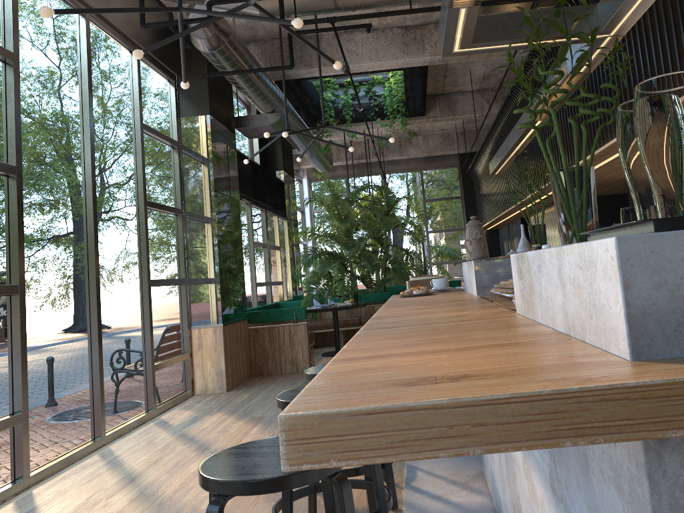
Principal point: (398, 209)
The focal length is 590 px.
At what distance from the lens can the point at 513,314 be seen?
149 cm

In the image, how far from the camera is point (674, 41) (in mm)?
3537

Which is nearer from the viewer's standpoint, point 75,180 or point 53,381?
point 53,381

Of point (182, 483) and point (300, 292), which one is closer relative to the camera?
point (182, 483)

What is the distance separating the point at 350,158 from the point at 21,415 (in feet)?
36.2

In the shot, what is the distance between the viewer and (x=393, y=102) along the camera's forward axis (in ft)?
33.8

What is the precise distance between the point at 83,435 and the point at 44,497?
1.05 metres

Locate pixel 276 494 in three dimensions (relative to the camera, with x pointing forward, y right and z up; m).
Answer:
(3.35, -0.69, -1.61)

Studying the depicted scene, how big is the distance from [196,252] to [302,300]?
3876 millimetres

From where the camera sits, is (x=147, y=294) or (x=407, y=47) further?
(x=407, y=47)

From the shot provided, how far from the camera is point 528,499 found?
163 cm

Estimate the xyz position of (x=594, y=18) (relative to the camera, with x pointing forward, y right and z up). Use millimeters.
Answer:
(3059, 1011, 984)

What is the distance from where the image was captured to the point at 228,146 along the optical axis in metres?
7.81

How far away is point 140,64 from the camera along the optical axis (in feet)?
20.9

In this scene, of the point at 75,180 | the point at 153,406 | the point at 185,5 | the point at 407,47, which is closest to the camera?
the point at 75,180

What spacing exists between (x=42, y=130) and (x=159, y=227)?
211cm

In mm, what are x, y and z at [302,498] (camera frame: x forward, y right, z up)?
(3252, -522, -1588)

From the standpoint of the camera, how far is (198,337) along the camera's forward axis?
6880mm

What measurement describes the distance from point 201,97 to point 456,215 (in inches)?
356

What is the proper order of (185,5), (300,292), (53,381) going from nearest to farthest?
1. (53,381)
2. (185,5)
3. (300,292)

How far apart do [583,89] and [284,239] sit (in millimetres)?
8951

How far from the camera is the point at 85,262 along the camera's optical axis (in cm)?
495

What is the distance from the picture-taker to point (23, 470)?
12.7ft
